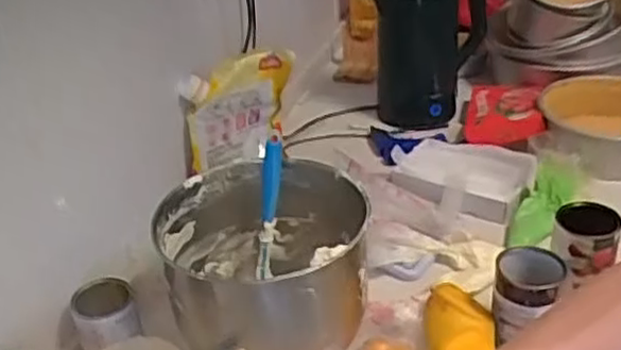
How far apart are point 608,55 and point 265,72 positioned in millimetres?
659

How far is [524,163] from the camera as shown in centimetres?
116.2

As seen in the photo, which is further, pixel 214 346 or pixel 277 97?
pixel 277 97

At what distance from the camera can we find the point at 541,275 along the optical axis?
0.83 m

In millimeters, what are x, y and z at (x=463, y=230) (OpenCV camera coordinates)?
(210, 77, 1041)

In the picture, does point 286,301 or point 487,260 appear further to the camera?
point 487,260

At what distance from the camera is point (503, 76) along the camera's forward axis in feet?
5.11

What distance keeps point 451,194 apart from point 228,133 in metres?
0.34

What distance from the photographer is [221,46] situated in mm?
1232

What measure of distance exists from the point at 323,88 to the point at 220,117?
1.564ft

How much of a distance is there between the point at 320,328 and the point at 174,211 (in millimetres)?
213

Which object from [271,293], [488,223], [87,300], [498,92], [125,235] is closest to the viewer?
[271,293]

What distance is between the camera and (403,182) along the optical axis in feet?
3.62

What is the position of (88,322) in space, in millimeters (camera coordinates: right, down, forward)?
(-243, 162, 792)

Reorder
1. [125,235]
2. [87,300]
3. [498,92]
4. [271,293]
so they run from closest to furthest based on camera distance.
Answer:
1. [271,293]
2. [87,300]
3. [125,235]
4. [498,92]

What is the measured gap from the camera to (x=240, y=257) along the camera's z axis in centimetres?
92.0

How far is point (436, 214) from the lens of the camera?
3.530ft

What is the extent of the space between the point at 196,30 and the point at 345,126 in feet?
1.12

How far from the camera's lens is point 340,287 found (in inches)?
28.77

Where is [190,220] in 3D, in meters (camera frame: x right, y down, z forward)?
(-0.141, 0.054, 0.865)

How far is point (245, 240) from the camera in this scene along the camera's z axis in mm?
914

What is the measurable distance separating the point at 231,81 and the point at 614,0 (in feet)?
2.31

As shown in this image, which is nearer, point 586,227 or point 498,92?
point 586,227
